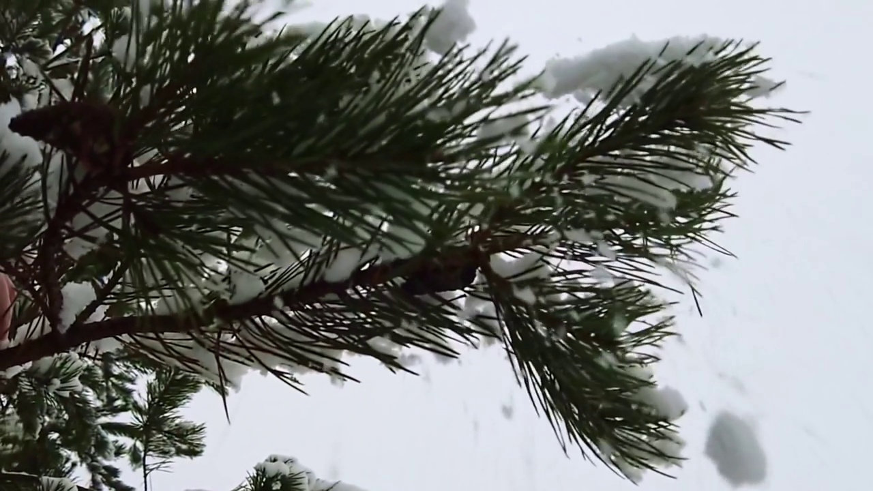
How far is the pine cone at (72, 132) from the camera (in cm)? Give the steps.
Edges: (17, 115), (117, 165)
True size: about 4.8 cm
Apparent size = sqrt((117 - 17)^2 + (165 - 115)^2) = 112 px
Focal length: about 670 px
Depth = focal length * true size / apparent size = 670 * 4.8 / 112 = 28.7 cm
